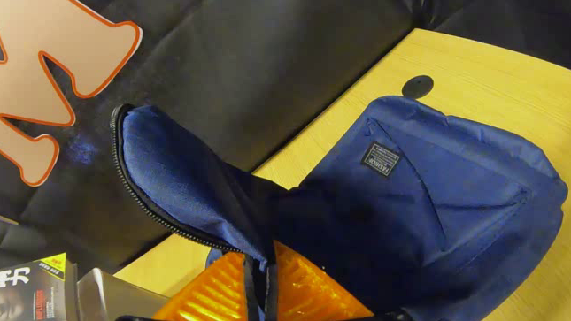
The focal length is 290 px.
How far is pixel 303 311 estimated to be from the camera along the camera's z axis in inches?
3.32

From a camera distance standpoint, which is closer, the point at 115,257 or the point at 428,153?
the point at 428,153

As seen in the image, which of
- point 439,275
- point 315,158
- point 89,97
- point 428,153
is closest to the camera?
point 439,275

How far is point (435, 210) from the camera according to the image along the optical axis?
23.2 cm

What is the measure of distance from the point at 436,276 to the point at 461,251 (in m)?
0.031

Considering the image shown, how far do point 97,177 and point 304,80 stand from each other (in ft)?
1.382

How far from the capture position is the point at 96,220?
479 millimetres

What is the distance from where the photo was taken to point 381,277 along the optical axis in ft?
0.728

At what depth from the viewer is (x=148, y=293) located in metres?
0.333

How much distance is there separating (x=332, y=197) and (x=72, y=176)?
1.431 feet

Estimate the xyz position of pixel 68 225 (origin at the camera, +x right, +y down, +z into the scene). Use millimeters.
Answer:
(-454, 179, 459)

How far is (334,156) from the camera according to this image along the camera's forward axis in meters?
0.336

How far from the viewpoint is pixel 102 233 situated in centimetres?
50.8

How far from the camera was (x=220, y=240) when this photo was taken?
0.400 feet

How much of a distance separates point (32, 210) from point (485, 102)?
816 mm

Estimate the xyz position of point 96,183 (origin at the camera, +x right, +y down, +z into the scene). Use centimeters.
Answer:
(-33.9, 5.9, 42.8)

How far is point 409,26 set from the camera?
0.476 metres

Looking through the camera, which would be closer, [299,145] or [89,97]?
[89,97]

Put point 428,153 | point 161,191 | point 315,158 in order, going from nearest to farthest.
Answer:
1. point 161,191
2. point 428,153
3. point 315,158

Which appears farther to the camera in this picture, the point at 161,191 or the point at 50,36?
the point at 50,36

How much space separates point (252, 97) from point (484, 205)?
0.382 meters

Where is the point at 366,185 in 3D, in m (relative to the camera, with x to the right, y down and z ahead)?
(0.085, 0.031, 0.291)

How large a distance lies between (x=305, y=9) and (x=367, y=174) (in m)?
0.311
